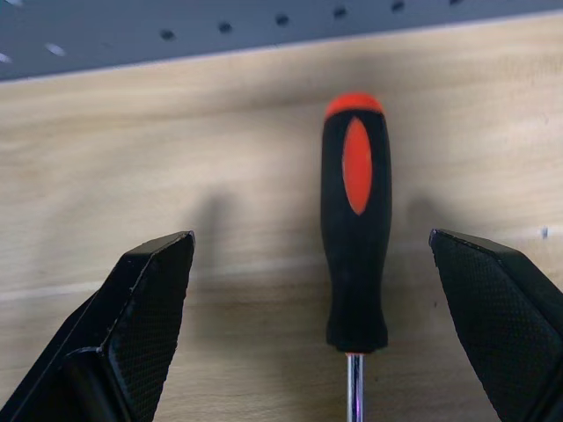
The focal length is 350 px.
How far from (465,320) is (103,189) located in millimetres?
141

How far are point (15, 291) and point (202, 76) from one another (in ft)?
0.393

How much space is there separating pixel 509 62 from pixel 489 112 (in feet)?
0.088

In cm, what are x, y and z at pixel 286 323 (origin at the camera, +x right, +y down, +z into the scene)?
(0.3, 3.9, 12.3)

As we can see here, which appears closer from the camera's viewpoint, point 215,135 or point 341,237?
point 341,237

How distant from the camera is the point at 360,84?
150mm

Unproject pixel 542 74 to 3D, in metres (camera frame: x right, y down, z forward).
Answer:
(0.113, -0.060, 0.145)

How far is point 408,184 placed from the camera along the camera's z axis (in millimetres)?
136

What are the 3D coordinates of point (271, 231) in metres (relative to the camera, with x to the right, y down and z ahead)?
(-0.003, 0.007, 0.133)

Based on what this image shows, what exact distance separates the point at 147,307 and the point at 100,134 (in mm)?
114

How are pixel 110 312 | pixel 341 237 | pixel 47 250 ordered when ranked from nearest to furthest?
pixel 110 312 → pixel 341 237 → pixel 47 250

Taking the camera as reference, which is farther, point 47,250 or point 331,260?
point 47,250

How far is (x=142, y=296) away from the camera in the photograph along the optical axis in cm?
6.7

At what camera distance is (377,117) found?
0.386 ft

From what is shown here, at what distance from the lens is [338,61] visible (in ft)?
0.505

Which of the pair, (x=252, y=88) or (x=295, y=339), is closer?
(x=295, y=339)

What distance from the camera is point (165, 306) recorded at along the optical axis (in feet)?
0.257

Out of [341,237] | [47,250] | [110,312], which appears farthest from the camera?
[47,250]

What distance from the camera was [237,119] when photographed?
150 millimetres

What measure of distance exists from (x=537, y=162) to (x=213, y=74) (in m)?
0.142

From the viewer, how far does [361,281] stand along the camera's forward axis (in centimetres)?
10.8

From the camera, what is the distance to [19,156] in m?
0.155
